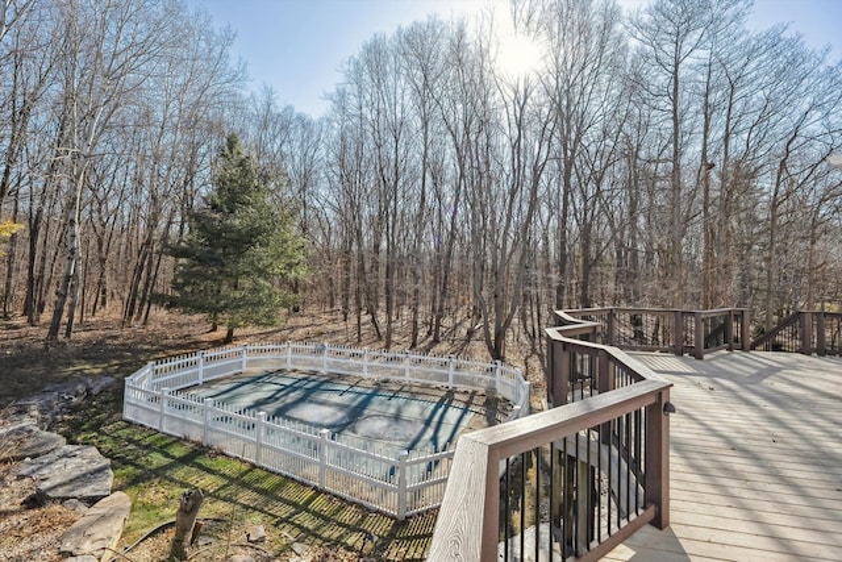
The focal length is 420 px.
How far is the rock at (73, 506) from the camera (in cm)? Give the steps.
Opposite edges: (63, 501), (87, 510)
Actual span ≈ 33.4 cm
Span in the image = √((87 - 63)² + (510 - 501)²) = 26 px
Depth = focal length · actual span / span in the image = 420 · 33.4 / 26 = 539.5 cm
